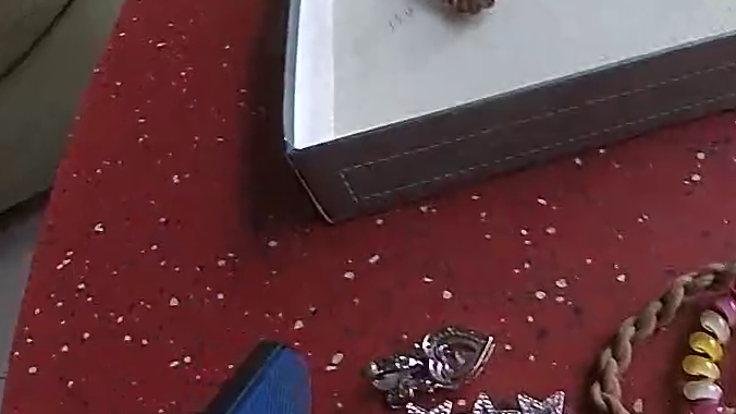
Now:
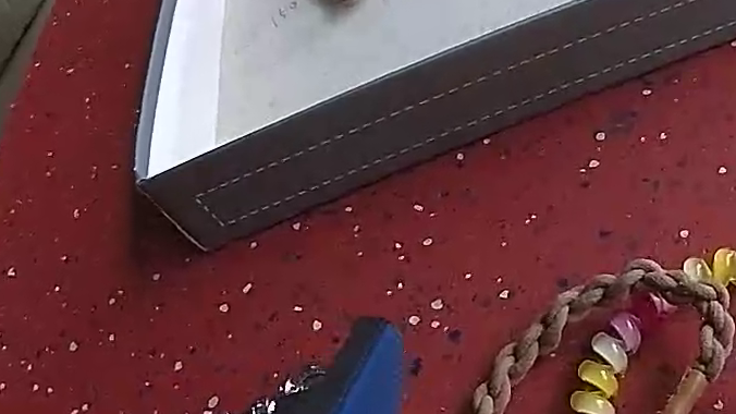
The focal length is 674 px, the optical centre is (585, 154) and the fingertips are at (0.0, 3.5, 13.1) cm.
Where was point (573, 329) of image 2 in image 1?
[685, 307]
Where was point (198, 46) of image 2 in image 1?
[321, 38]
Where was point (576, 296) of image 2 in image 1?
[690, 280]
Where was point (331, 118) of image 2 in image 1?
[478, 116]
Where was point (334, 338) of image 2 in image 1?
[464, 306]
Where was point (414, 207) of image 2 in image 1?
[537, 200]
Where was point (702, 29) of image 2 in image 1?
out of view
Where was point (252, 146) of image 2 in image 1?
[408, 131]
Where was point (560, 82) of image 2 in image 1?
[666, 108]
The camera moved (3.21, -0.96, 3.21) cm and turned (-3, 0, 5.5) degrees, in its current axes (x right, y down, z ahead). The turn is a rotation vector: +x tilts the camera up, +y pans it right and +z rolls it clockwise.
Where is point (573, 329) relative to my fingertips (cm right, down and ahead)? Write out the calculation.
Match in image 1: (685, 307)
Lens distortion: small
Without the rotation = (685, 307) rotated by (3, 0, -5.5) degrees = (696, 260)
Shift in x = 696 − 573 = 123 px
Pixels from centre = 696 − 585 = 111 px
Depth = (focal length × move right − pixels from centre × move ahead) ÷ shift = (674 × 3.21 − 111 × 3.21) ÷ 123 = (2163.54 − 356.31) ÷ 123 = 1807.23 ÷ 123 = 14.7 cm
Right of the camera = (x − centre x) × depth ÷ focal length = (573 − 585) × 14.7 ÷ 674 = -0.3 cm
Down from the camera = (y − centre y) × depth ÷ focal length = (329 − 154) × 14.7 ÷ 674 = 3.8 cm
Offset = (right, down, depth) − fingertips = (-0.3, 3.8, 14.7) − (0.0, 3.5, 13.1) = (-0.3, 0.3, 1.6) cm
Is that point where the fingertips would close? maybe
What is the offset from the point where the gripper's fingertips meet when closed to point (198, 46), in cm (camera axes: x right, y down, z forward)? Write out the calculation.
Match in image 1: (321, 38)
Lens distortion: too large to triangulate
Estimated depth ≈ 21.9 cm
Right of the camera ≈ -14.4 cm
Down from the camera ≈ -4.0 cm
Offset = (right, down, depth) − fingertips = (-14.4, -4.0, 21.9) − (0.0, 3.5, 13.1) = (-14.4, -7.5, 8.8) cm
Is that point where the fingertips would close? no
